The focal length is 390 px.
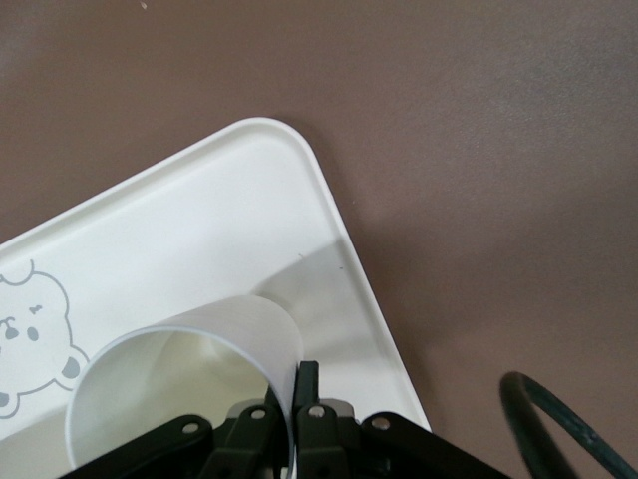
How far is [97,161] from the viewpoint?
0.23 metres

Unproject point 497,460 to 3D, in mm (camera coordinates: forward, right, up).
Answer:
(211, 98, -121)

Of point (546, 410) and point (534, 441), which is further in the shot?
point (546, 410)

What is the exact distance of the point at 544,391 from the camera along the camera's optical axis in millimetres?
203

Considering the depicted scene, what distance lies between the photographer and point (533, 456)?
0.10m

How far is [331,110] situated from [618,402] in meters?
0.21

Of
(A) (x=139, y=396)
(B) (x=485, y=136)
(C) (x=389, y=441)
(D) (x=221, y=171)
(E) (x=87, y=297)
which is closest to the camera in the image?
(C) (x=389, y=441)

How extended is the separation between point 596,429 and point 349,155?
0.20m

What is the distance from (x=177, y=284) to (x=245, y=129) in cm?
10.1

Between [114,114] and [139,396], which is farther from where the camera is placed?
[114,114]

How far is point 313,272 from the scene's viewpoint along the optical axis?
0.709ft

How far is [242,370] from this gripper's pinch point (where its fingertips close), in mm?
60

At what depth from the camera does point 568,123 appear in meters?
0.19

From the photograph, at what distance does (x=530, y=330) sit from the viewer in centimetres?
20.2

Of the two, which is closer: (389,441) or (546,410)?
(389,441)

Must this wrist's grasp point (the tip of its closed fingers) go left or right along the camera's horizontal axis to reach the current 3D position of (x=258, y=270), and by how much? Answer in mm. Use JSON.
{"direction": "left", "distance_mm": 25}

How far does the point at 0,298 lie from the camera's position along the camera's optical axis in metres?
0.26

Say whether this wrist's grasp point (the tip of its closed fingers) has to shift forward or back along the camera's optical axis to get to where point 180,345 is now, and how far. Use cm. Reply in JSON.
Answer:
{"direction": "forward", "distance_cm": 3.4}

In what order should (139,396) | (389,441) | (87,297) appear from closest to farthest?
(389,441)
(139,396)
(87,297)

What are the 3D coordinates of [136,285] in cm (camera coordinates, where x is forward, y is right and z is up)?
(23.7, -11.4, -2.8)

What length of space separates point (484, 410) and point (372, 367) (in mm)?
65

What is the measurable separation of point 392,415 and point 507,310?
0.12 meters

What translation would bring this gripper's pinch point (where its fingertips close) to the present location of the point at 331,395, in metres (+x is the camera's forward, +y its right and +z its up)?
(0.059, 0.017, -0.030)

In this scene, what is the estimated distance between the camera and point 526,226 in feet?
0.65

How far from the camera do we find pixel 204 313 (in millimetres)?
163

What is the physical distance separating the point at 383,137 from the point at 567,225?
0.10m

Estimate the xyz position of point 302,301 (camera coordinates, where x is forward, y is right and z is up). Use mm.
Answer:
(220, -11, -34)
